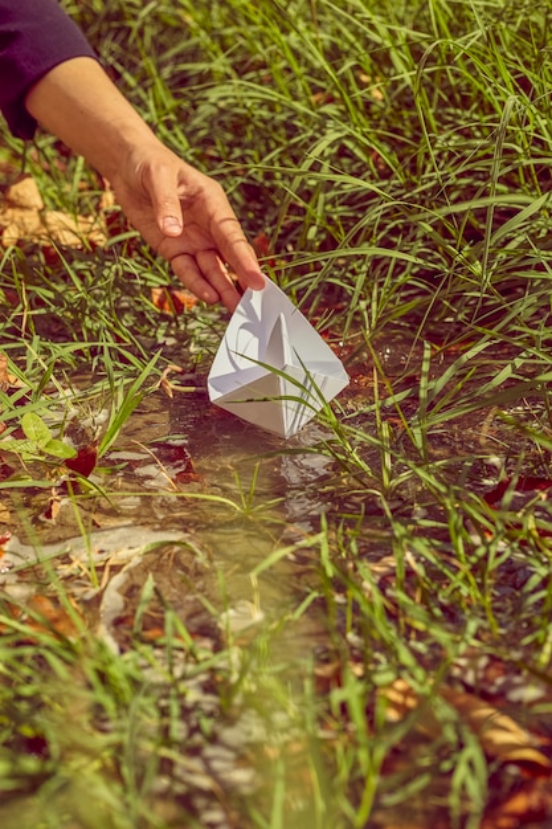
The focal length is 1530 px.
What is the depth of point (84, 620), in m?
1.08
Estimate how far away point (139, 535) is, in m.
1.16
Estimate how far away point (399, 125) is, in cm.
147.1
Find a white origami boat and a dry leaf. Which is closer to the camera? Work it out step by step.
White origami boat: pixel (273, 364), depth ~ 126.3 cm
Dry leaf: pixel (72, 229), depth ~ 153.6 cm
Compare the depths: 126.3 < 153.6
Closer to the camera: white origami boat
